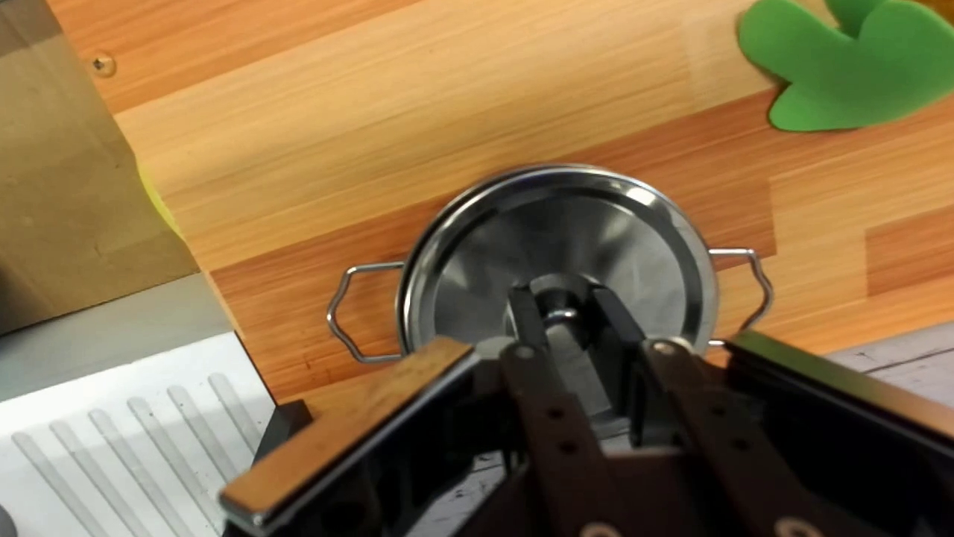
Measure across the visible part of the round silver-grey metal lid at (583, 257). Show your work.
Physical size ≈ 10.0 cm
Opposite edges: (408, 259), (709, 256)
Size in pixels = √((709 - 408)² + (259 - 256)²) = 301 px
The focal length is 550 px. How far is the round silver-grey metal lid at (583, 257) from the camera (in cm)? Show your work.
Distance from the camera = focal length × physical size / size in pixels = 550 × 10.0 / 301 = 18.3 cm
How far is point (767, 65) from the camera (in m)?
0.174
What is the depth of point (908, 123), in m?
0.185
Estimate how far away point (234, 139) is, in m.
0.183
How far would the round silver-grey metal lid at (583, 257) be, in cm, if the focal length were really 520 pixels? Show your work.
Distance from the camera = focal length × physical size / size in pixels = 520 × 10.0 / 301 = 17.3 cm
